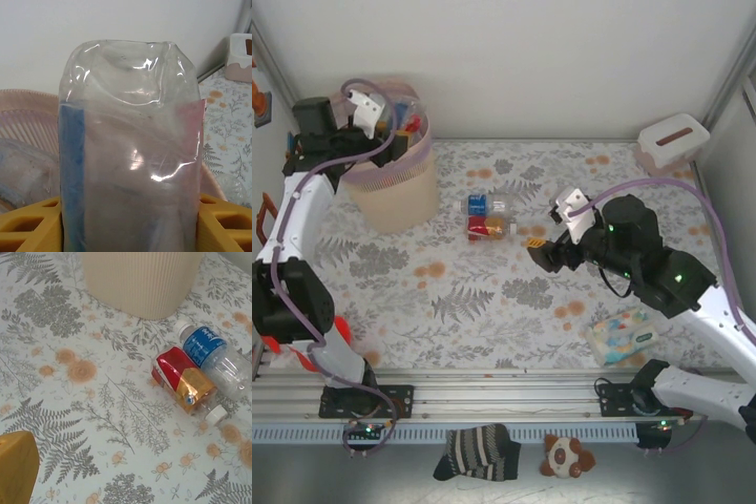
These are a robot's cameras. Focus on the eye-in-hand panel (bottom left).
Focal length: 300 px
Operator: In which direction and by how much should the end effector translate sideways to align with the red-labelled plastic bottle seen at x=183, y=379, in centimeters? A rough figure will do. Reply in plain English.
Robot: The lateral move that lines the hand up with the red-labelled plastic bottle seen at x=183, y=379 is 3 centimeters right.
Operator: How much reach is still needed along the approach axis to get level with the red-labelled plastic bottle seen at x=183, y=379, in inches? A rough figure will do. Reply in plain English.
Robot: The red-labelled plastic bottle seen at x=183, y=379 lies ahead of the gripper tips, along the gripper axis, by 12 inches.
